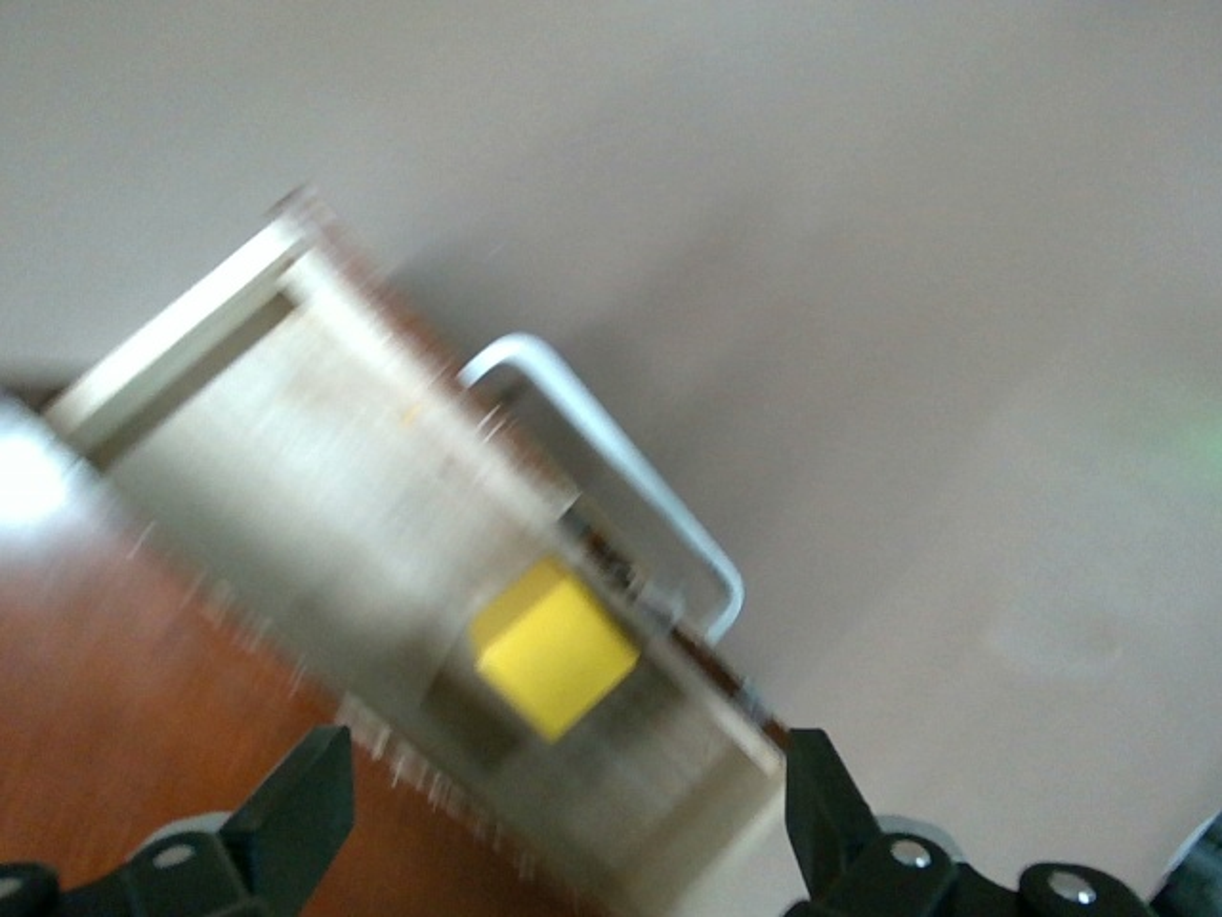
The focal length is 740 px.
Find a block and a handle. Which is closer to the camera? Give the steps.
Block: at (554, 652), depth ~ 29.7 cm
Handle: at (615, 465), depth ~ 47.5 cm
Compare the depths: 29.7 < 47.5
Closer: block
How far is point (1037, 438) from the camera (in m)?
0.57
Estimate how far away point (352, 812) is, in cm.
15.2
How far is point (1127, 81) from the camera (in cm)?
55.2
